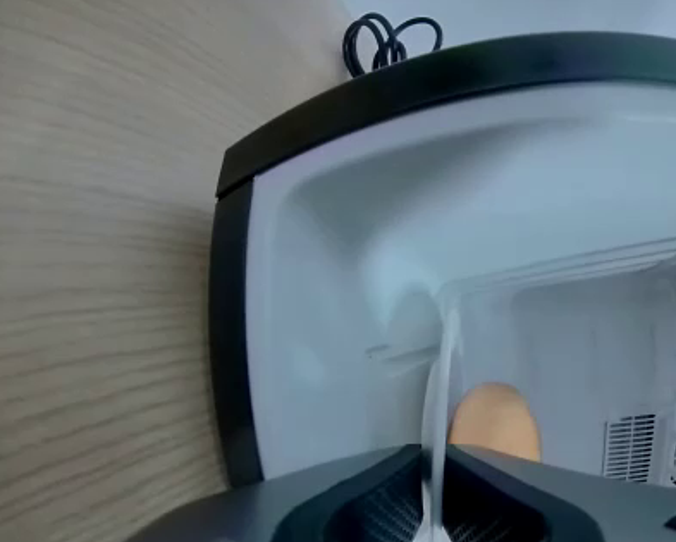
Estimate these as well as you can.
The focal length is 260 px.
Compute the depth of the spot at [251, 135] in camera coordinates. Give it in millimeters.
86
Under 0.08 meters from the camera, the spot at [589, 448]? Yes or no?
no
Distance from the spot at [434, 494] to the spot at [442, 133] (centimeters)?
11.8
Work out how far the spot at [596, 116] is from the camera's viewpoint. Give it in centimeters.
3.3
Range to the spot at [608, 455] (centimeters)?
10.7
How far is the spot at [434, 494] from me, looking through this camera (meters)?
0.072
